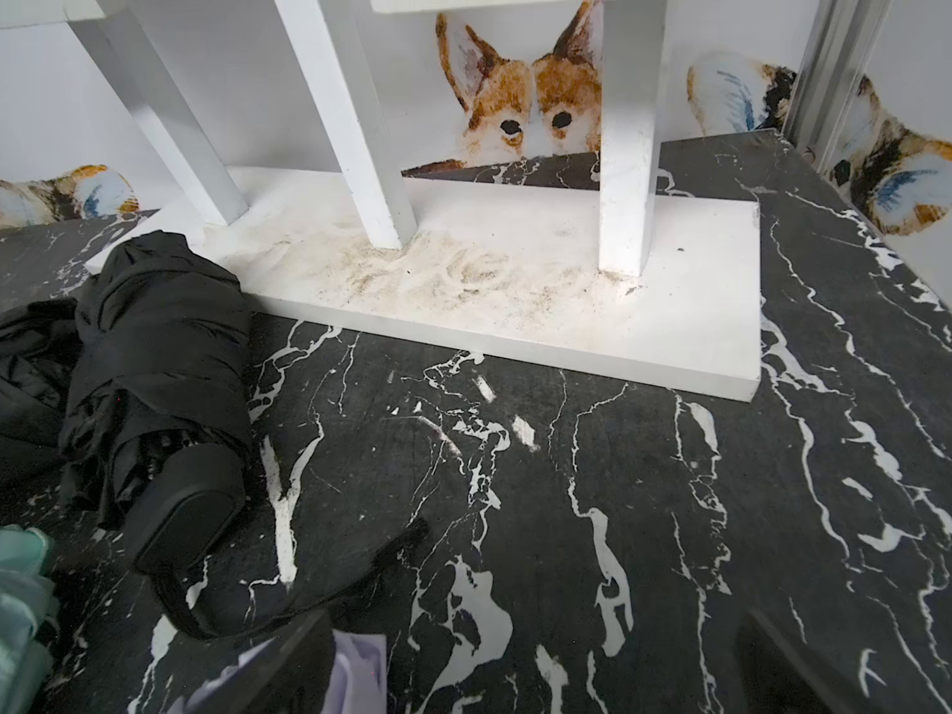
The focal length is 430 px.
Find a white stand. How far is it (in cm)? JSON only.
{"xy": [321, 27], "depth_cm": 21.1}
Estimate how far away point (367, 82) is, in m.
0.240
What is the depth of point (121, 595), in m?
0.186
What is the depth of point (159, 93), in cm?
27.9
